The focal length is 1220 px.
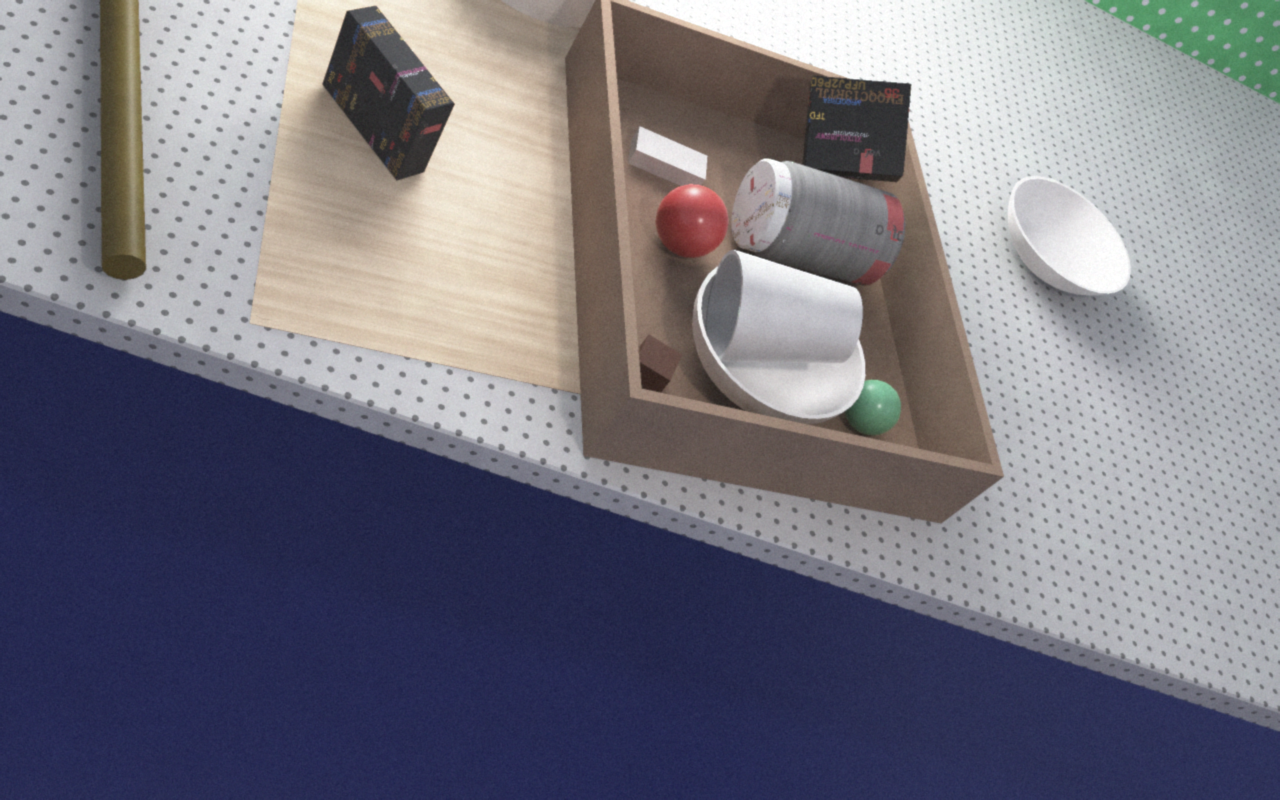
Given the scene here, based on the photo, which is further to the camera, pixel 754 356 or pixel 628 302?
pixel 754 356

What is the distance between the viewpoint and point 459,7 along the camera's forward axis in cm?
102.4

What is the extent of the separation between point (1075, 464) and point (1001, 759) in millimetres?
732

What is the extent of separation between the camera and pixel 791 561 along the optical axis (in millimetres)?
878

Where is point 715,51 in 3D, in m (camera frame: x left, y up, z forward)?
(-0.064, 0.297, 1.043)

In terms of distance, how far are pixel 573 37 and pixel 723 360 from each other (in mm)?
369

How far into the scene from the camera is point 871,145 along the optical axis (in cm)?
99.7

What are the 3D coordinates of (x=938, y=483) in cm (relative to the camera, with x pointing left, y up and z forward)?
(-21.7, -6.1, 89.0)

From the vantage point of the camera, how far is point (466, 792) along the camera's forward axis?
4.256 feet

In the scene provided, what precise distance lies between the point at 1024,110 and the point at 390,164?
2.573 ft

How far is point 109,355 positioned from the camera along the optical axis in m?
1.389

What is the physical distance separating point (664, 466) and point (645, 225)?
226 mm

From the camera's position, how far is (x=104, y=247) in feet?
2.396

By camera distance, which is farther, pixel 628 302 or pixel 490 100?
pixel 490 100

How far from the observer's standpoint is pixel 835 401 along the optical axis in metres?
0.921

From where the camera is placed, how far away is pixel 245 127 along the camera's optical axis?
0.853 meters

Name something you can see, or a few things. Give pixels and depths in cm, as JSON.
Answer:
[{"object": "box", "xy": [857, 128], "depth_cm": 99.8}, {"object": "bowl", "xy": [1066, 238], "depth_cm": 123.5}]
